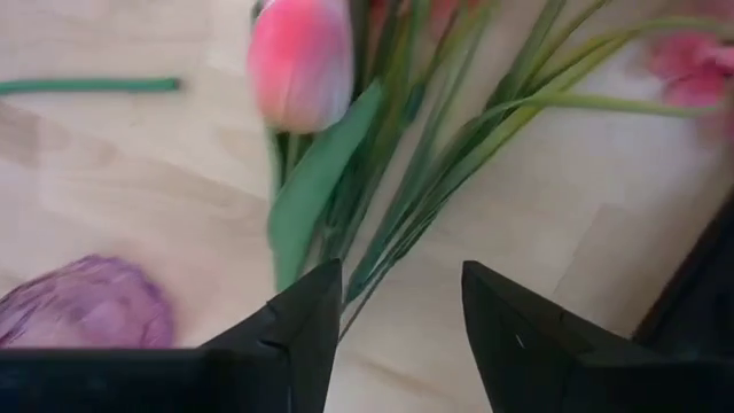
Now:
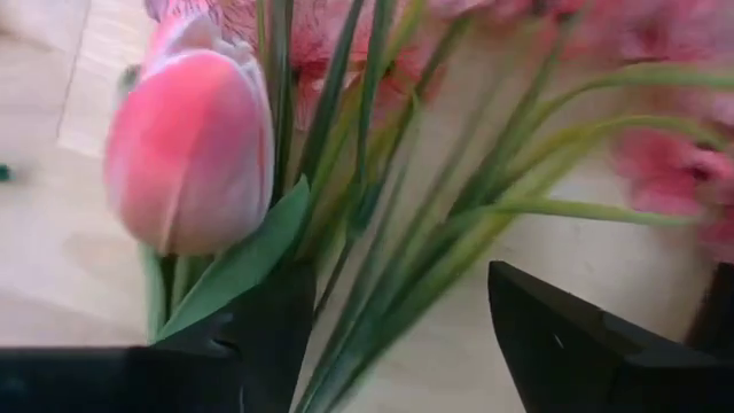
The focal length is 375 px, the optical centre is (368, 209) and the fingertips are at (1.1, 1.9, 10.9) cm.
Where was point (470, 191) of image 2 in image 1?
[504, 86]
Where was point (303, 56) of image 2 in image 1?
out of view
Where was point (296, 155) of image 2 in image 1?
[371, 62]
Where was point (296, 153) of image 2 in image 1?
[371, 60]
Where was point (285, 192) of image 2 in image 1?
[363, 89]
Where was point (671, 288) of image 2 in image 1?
[699, 183]
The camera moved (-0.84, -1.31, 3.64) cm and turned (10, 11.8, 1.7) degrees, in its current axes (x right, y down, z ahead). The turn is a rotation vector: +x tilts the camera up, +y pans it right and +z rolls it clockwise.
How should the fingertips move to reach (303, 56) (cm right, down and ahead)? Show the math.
Same point in image 1: out of view, so can't triangulate
Estimated depth: about 10.0 cm
Right of the camera = (x - centre x) * depth / focal length = (303 - 368) * 10.0 / 375 = -1.7 cm
Down from the camera = (y - centre y) * depth / focal length = (56 - 209) * 10.0 / 375 = -4.1 cm
From the fingertips = (right, down, depth) - fingertips = (-1.7, -4.1, 10.0) - (1.1, 1.9, 10.9) = (-2.8, -6.0, -0.9) cm
Between the fingers? no
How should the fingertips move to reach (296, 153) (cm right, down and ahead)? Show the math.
Same point in image 1: (371, 60)
Lens distortion: small
Corrected for the turn = (371, 60) rotated by (-10, -11.8, -1.7) degrees = (291, 131)
Disparity in y = 131 - 153 = -22 px
Pixels from centre = 131 - 209 = -78 px
Depth = (focal length * move down - pixels from centre * move ahead) / disparity = (375 * (-1.31) - (-78) * 3.64) / (-22) = (-491.25 - (-283.92)) / (-22) = -207.33 / (-22) = 9.4 cm
Right of the camera = (x - centre x) * depth / focal length = (296 - 368) * 9.4 / 375 = -1.8 cm
Down from the camera = (y - centre y) * depth / focal length = (153 - 209) * 9.4 / 375 = -1.4 cm
From the fingertips = (right, down, depth) - fingertips = (-1.8, -1.4, 9.4) - (1.1, 1.9, 10.9) = (-2.9, -3.3, -1.5) cm
Between the fingers? no
